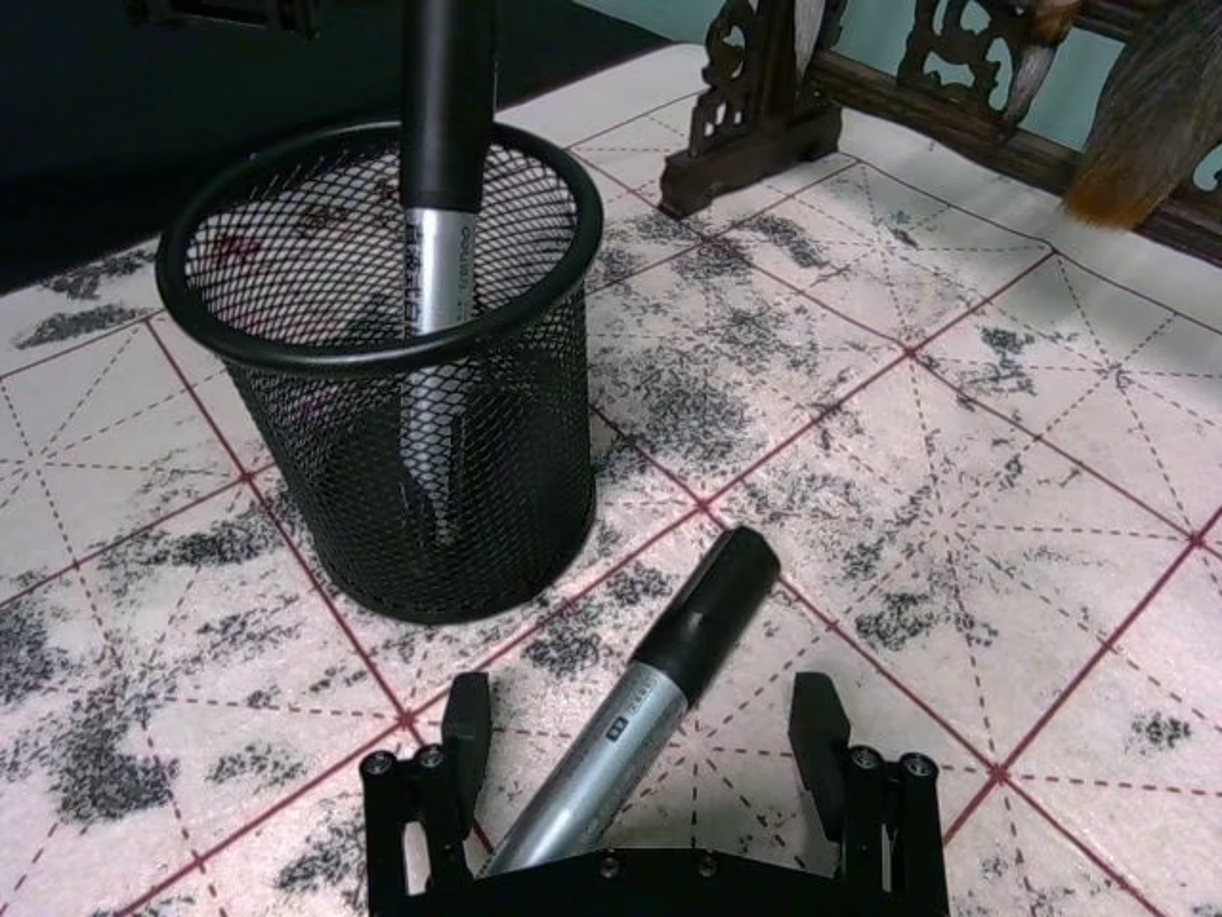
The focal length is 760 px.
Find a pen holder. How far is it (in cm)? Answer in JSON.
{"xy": [453, 480], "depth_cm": 15.6}
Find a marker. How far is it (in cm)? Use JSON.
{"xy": [659, 684], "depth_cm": 16.9}
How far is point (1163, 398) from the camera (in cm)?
24.6
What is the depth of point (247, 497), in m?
0.224
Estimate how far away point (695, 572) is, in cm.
18.9
